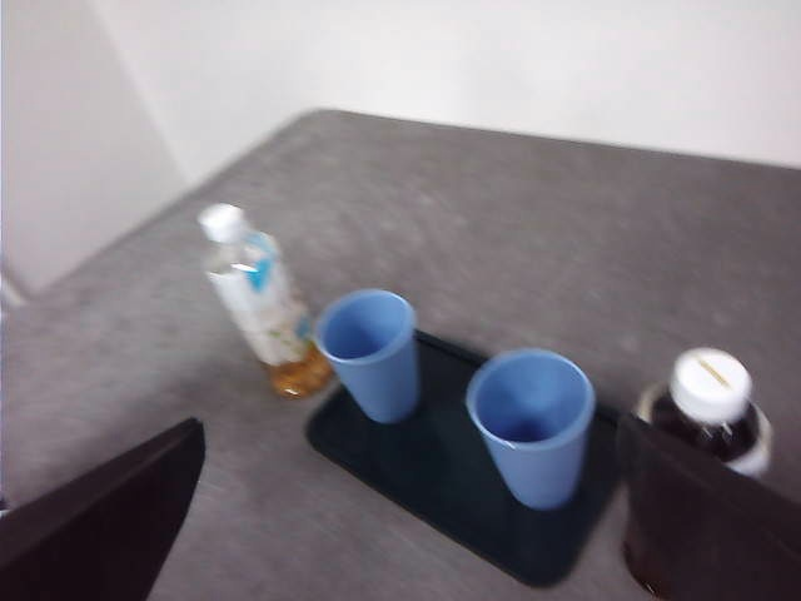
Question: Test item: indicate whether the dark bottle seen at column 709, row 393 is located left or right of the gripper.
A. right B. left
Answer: A. right

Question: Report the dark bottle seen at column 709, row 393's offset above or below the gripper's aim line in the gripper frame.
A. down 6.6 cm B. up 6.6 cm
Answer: A. down 6.6 cm

